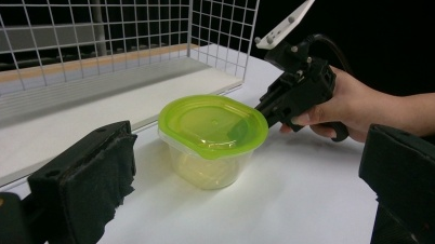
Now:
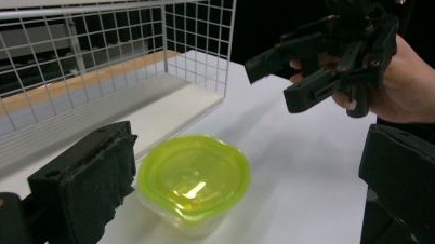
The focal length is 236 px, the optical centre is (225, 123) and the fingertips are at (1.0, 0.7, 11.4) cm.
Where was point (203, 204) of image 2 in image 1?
[220, 146]
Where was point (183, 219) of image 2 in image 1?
[200, 155]
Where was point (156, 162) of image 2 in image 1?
[177, 111]
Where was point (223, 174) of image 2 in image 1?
[241, 128]
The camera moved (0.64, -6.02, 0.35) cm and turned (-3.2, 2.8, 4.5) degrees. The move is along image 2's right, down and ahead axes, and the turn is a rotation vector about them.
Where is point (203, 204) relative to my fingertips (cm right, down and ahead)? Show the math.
In image 1: (220, 146)
Lens distortion: small
With the camera's turn undone = (220, 146) rotated by (3.2, -2.8, -4.5) degrees = (210, 134)
Disparity in y = 134 - 204 = -70 px
Pixels from centre = 134 - 123 = 11 px
Depth = (focal length * move down - pixels from centre * move ahead) / disparity = (236 * (-6.02) - 11 * 0.35) / (-70) = (-1420.72 - 3.85) / (-70) = -1424.57 / (-70) = 20.4 cm
Right of the camera = (x - centre x) * depth / focal length = (203 - 225) * 20.4 / 236 = -1.9 cm
Down from the camera = (y - centre y) * depth / focal length = (204 - 123) * 20.4 / 236 = 7.0 cm
From the fingertips = (right, down, depth) - fingertips = (-1.9, 7.0, 20.4) - (1.0, 0.7, 11.4) = (-2.9, 6.3, 9.0) cm
Between the fingers? no
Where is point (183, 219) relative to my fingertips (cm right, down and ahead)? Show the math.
In image 1: (200, 155)
Lens distortion: small
With the camera's turn undone = (200, 155) rotated by (3.2, -2.8, -4.5) degrees = (191, 144)
Disparity in y = 144 - 219 = -75 px
Pixels from centre = 144 - 123 = 21 px
Depth = (focal length * move down - pixels from centre * move ahead) / disparity = (236 * (-6.02) - 21 * 0.35) / (-75) = (-1420.72 - 7.35) / (-75) = -1428.07 / (-75) = 19.0 cm
Right of the camera = (x - centre x) * depth / focal length = (183 - 225) * 19.0 / 236 = -3.4 cm
Down from the camera = (y - centre y) * depth / focal length = (219 - 123) * 19.0 / 236 = 7.7 cm
From the fingertips = (right, down, depth) - fingertips = (-3.4, 7.7, 19.0) - (1.0, 0.7, 11.4) = (-4.4, 7.0, 7.6) cm
Between the fingers? no
